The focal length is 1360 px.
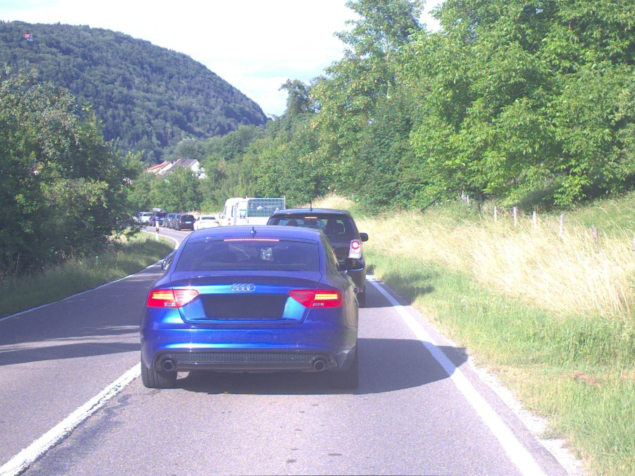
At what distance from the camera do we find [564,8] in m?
44.8

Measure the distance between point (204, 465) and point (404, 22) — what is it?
70943mm

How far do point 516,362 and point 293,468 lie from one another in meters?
5.57

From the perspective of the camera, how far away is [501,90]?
140 feet

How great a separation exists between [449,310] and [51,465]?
40.2 feet

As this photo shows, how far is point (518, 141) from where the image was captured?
41.3m

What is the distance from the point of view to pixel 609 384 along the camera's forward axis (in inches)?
474

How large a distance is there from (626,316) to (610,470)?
23.9ft

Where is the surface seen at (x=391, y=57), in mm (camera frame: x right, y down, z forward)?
(4165, -10113, 76496)

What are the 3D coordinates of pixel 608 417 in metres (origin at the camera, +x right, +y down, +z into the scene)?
(2.01, 1.23, 9.37)

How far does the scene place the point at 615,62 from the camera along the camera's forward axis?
4291cm

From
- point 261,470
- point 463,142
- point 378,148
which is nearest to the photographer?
point 261,470

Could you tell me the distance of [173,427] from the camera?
9582 mm

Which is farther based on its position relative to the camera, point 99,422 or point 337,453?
point 99,422

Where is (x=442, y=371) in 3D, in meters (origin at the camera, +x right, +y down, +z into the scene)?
(1.21, 1.28, 13.13)

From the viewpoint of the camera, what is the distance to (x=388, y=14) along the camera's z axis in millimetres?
76048

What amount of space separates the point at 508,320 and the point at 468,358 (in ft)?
9.85

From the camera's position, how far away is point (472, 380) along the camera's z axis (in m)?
12.4

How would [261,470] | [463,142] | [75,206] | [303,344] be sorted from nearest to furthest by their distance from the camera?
1. [261,470]
2. [303,344]
3. [75,206]
4. [463,142]

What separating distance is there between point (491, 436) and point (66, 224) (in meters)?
30.3

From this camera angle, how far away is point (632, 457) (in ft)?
26.8

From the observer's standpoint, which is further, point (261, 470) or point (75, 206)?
point (75, 206)
